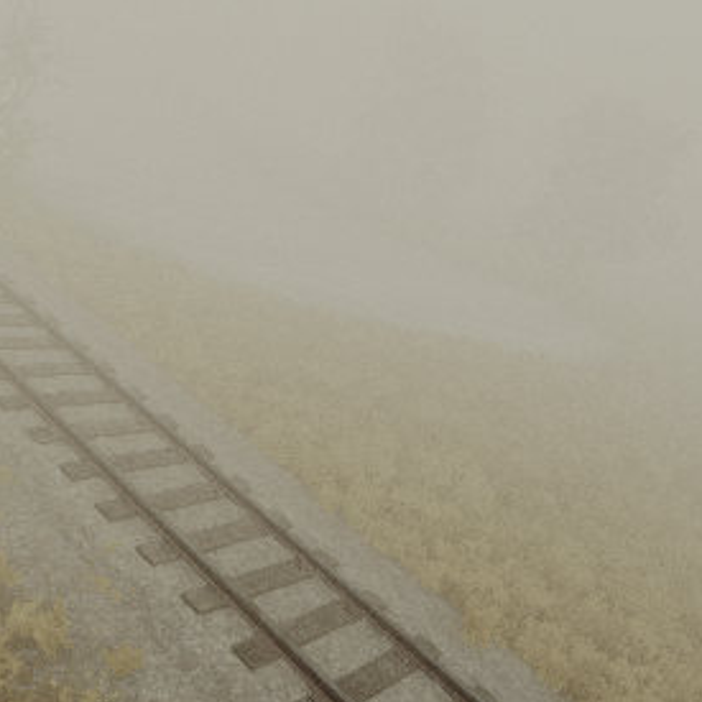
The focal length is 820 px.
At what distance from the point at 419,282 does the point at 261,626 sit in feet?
90.2

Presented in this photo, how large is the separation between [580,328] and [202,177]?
2035cm

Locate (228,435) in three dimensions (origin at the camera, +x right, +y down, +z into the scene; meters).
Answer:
(-2.10, 1.44, 15.20)

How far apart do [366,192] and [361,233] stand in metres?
13.6

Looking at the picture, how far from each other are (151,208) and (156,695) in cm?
2484

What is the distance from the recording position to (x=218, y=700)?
9.35m

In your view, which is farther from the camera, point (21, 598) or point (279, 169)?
point (279, 169)

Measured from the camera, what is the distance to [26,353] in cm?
1513

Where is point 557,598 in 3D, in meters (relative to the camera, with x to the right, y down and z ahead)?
(3.54, 4.10, 13.80)

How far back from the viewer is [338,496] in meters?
14.0

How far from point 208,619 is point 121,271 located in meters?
13.8

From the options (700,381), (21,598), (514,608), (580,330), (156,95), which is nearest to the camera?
(21,598)

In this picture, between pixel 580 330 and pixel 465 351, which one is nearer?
pixel 465 351

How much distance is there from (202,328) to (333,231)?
69.8 ft

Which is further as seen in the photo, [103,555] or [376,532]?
[376,532]

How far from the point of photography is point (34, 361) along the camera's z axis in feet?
49.1

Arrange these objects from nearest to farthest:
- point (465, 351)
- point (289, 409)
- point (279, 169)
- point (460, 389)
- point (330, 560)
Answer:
point (330, 560)
point (289, 409)
point (460, 389)
point (465, 351)
point (279, 169)
